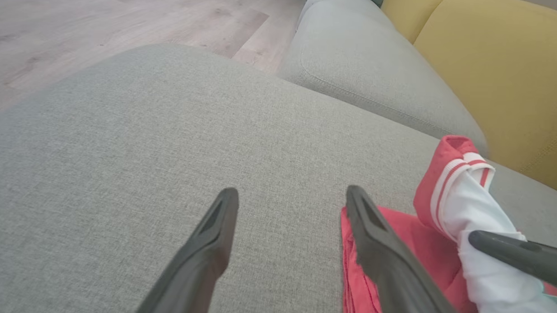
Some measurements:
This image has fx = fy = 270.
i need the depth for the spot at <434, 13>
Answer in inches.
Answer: 54.4 inches
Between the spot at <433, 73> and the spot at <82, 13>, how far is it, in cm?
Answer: 148.8 centimetres
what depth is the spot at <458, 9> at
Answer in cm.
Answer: 117.1 centimetres
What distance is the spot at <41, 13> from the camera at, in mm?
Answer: 1134 millimetres
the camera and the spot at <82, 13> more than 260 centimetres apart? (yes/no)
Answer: no
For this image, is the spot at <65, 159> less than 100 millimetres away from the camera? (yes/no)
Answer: no
